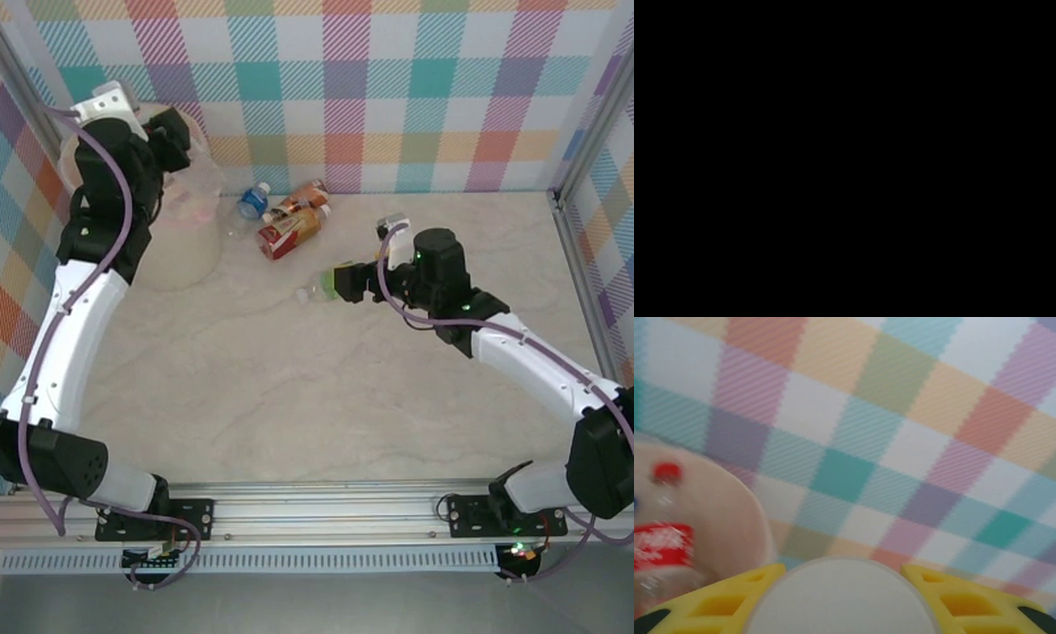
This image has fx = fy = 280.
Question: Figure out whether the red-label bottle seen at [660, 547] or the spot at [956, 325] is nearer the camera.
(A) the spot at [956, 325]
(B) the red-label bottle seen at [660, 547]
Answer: (B)

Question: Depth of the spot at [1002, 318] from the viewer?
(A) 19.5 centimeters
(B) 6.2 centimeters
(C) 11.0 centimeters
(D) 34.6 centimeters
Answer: (D)

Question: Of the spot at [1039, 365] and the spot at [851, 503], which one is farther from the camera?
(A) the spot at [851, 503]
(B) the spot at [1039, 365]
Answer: (A)

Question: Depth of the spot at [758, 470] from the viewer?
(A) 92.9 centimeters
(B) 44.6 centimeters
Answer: (B)

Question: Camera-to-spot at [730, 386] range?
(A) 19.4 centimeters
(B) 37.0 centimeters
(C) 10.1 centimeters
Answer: (B)

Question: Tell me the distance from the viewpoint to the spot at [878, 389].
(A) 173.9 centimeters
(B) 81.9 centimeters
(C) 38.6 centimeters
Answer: (C)

